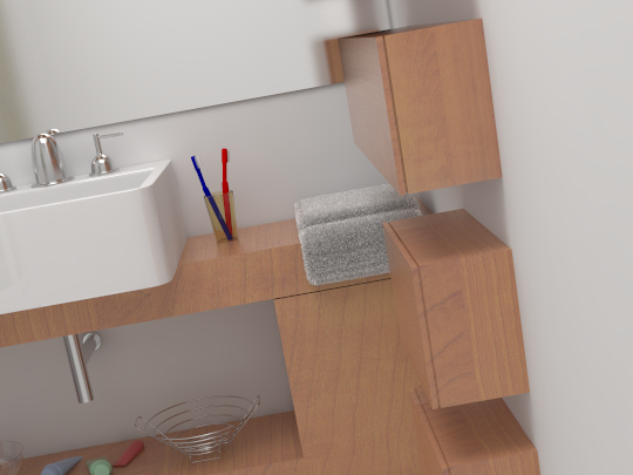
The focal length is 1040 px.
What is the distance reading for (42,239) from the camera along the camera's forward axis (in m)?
2.25

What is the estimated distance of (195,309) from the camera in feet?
8.15

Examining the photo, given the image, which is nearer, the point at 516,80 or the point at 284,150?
the point at 516,80

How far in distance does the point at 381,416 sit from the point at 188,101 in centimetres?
96

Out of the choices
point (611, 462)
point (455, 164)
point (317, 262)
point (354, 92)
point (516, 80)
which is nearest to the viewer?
point (611, 462)

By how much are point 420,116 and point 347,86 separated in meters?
0.78

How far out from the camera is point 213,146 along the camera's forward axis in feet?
9.11

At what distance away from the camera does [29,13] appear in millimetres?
2682

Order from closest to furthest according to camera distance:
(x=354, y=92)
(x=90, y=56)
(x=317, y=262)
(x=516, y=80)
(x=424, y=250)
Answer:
(x=516, y=80) → (x=424, y=250) → (x=354, y=92) → (x=317, y=262) → (x=90, y=56)

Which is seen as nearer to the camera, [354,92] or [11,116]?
[354,92]

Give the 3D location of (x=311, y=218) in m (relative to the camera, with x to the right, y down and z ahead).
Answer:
(-0.01, -0.04, 2.48)

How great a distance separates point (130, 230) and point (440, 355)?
85cm

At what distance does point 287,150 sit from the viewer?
9.14ft

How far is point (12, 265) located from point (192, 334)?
72 centimetres

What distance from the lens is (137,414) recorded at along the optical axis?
2.90 metres

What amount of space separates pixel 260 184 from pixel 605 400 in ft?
5.45

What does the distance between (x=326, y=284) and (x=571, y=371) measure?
3.74 ft

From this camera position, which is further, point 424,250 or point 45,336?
point 45,336

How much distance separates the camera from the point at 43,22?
2690mm

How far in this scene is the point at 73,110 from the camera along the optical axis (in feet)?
8.96

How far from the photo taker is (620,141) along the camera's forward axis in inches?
40.9

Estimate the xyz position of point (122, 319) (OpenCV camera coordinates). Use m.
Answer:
(-0.47, 0.20, 2.48)

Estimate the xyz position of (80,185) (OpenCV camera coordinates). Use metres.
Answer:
(-0.60, -0.13, 2.64)
